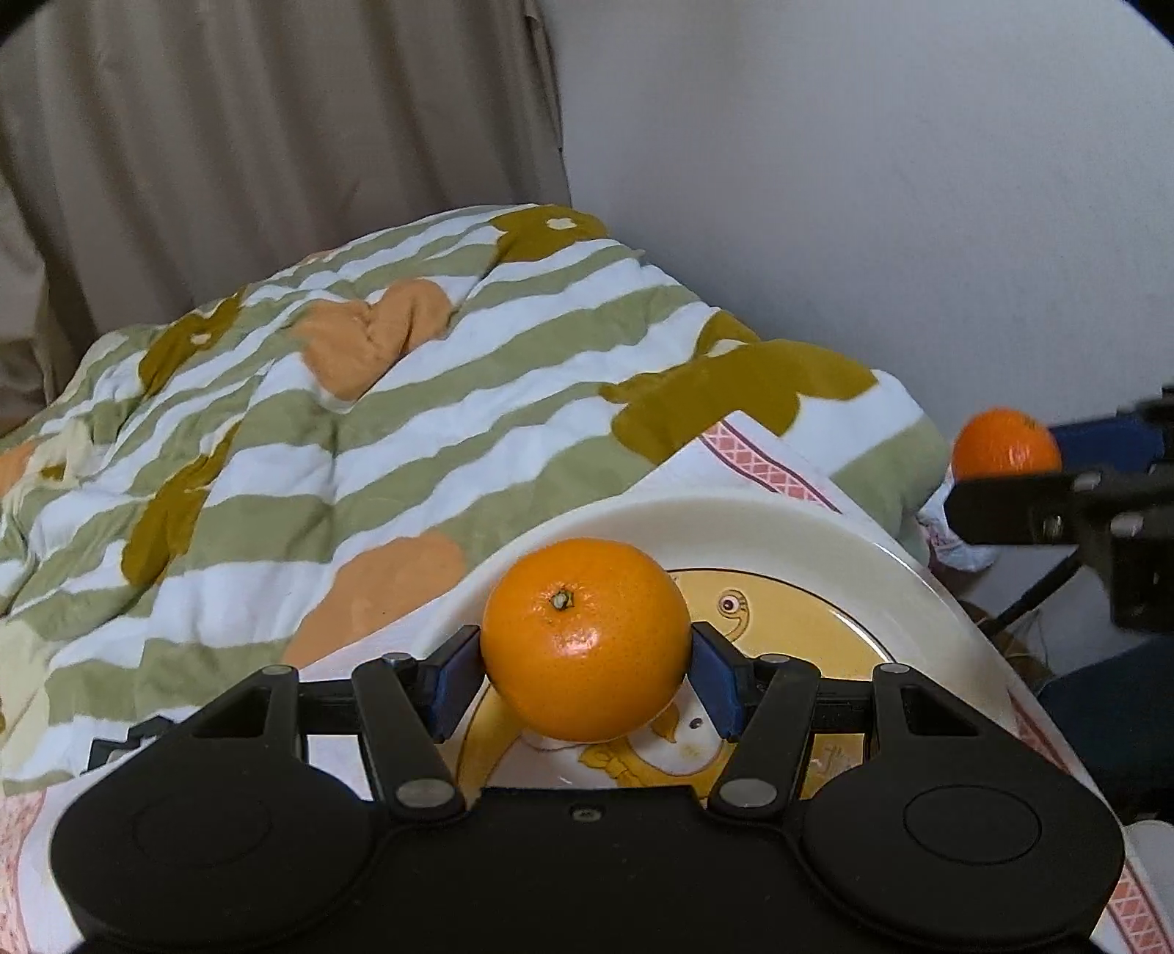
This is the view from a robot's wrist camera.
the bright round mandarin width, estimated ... 54 mm
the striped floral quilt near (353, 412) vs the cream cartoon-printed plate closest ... The cream cartoon-printed plate
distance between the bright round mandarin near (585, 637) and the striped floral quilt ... 554 mm
